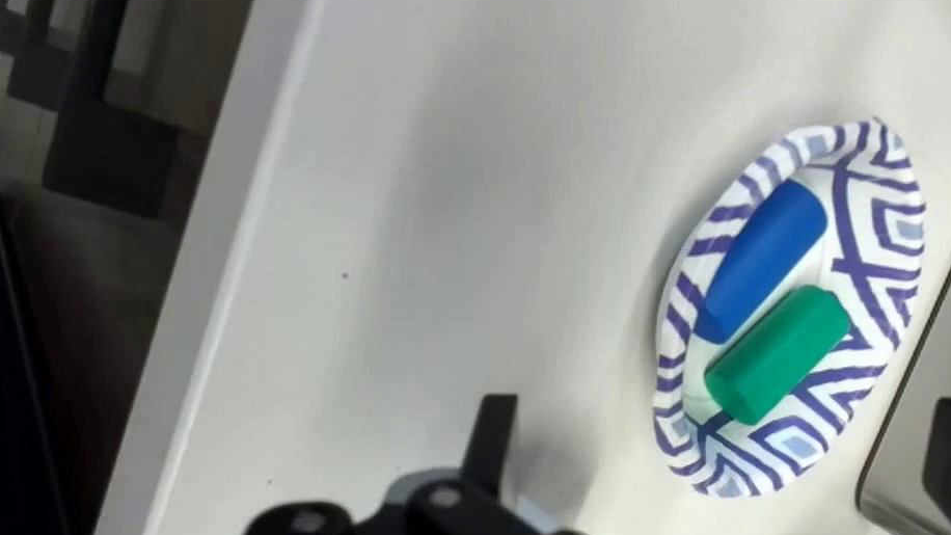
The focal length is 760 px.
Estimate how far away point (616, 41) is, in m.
0.23
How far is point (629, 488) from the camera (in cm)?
31.9
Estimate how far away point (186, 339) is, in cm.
18.8
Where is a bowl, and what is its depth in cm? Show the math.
Pixel: (791, 447)
Edge pixels: (668, 466), (904, 146)
Apparent size = sqrt((904 - 668)^2 + (466 - 146)^2) = 398 px
True size ≈ 17.0 cm
Depth = focal length * true size / apparent size = 760 * 17.0 / 398 = 32.5 cm
